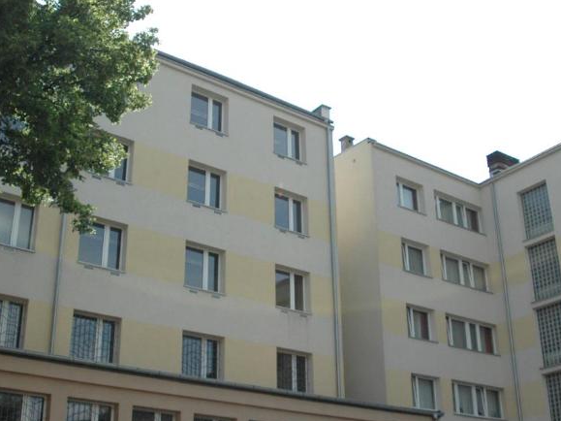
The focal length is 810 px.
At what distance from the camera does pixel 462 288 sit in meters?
33.7

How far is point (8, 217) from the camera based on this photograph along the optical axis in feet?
74.6

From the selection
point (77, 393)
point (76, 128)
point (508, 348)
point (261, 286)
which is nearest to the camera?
point (76, 128)

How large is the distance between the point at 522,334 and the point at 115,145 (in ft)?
73.0

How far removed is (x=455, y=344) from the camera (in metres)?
32.5

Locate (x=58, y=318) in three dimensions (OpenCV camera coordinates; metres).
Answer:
(-6.11, 2.98, 22.14)

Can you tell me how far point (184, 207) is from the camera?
26.2 m

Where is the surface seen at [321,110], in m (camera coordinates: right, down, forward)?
(1.61, -3.96, 32.37)

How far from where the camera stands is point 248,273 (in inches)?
1054

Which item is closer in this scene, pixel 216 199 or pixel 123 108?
pixel 123 108

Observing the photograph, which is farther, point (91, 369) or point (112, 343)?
point (112, 343)

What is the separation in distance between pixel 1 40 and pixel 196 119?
13879 mm

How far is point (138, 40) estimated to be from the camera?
1710cm

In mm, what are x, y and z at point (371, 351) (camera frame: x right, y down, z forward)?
(3383, 5240, 29889)

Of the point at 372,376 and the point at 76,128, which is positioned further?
the point at 372,376

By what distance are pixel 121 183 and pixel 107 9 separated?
353 inches

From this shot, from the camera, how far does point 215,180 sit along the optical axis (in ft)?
91.4

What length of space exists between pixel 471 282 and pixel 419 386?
6.42 m

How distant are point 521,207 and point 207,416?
19.8 m

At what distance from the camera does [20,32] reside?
14999 millimetres

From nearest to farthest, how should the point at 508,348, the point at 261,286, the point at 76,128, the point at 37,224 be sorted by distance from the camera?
1. the point at 76,128
2. the point at 37,224
3. the point at 261,286
4. the point at 508,348

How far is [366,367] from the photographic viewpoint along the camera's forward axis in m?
29.9

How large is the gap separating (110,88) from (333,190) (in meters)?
15.4
